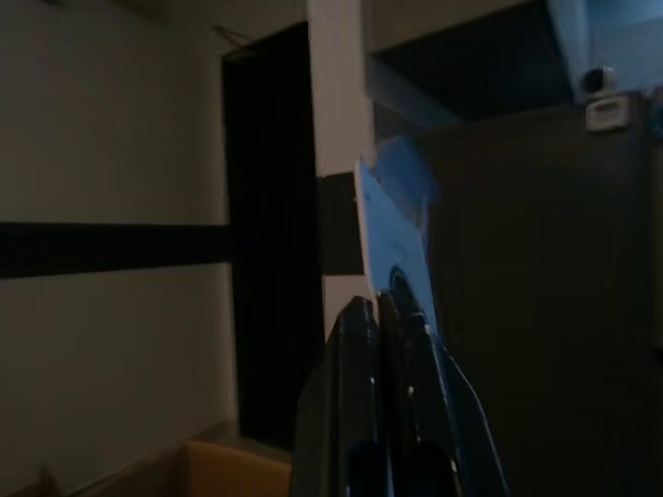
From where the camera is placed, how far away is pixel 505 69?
0.914 m

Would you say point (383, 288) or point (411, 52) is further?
point (411, 52)

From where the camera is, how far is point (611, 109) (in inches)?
31.14

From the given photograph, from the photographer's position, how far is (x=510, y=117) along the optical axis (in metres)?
0.864

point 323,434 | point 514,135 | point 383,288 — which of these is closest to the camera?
point 323,434

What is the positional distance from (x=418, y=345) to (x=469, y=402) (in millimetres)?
12

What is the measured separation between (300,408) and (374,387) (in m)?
0.013

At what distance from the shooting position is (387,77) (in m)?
0.975

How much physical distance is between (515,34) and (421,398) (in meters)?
0.929

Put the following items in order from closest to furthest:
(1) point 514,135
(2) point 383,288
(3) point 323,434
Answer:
(3) point 323,434 < (2) point 383,288 < (1) point 514,135

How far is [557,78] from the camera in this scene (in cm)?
91.6

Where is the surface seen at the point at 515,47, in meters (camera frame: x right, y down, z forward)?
(0.358, -0.391, 0.854)

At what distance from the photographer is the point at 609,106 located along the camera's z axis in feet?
2.606

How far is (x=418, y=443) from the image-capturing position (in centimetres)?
6.3

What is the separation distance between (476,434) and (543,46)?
95.8 cm

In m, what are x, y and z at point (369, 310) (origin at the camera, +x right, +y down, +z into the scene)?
(0.008, 0.013, 0.094)

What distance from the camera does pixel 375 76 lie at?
95.1 cm

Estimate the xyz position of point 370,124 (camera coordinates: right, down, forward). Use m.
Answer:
(0.082, -0.261, 0.927)

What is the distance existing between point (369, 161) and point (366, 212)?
2.7 cm

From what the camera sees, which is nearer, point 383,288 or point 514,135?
point 383,288

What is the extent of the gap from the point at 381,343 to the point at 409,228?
0.075 metres

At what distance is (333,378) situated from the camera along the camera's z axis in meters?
0.076
